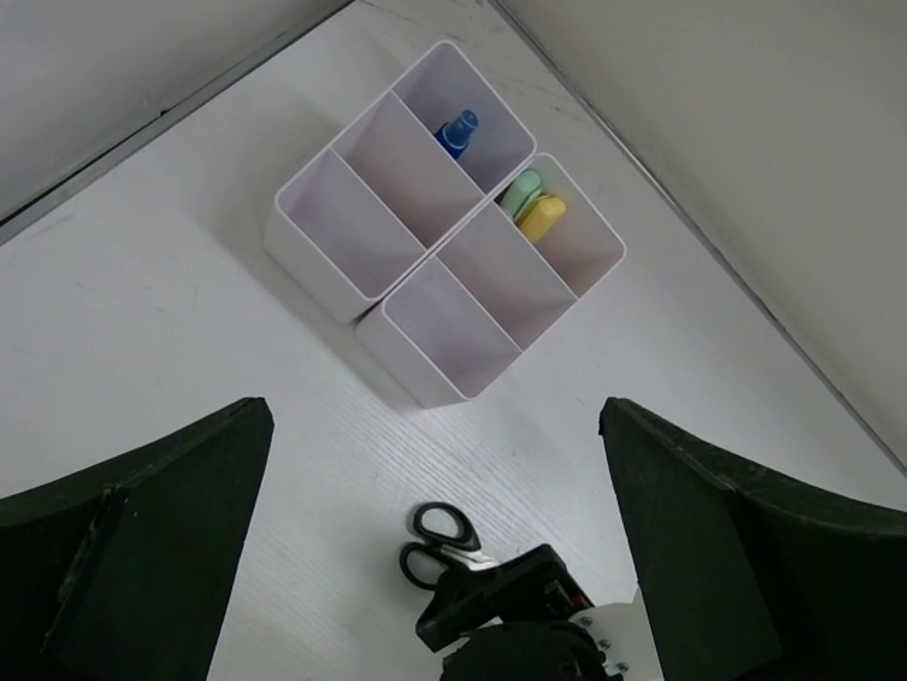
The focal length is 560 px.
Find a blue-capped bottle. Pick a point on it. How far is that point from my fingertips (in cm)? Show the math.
Where the fingertips would meet: pixel (435, 409), depth ≈ 14.9 cm
Blue-capped bottle: pixel (457, 132), depth ≈ 36.9 cm
Forward = object depth − fingertip depth = 36.9 − 14.9 = 22.0 cm
Right of the fingertips ≈ 0.5 cm
Down from the fingertips ≈ -16.0 cm
Distance = √(forward² + right² + down²) = √(22.0² + 0.5² + (-16.0)²) = 27.2 cm
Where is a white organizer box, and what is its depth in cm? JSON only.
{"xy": [425, 256], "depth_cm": 37.2}
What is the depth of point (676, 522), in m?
0.102
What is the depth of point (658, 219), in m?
0.623
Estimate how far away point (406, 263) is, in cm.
39.5
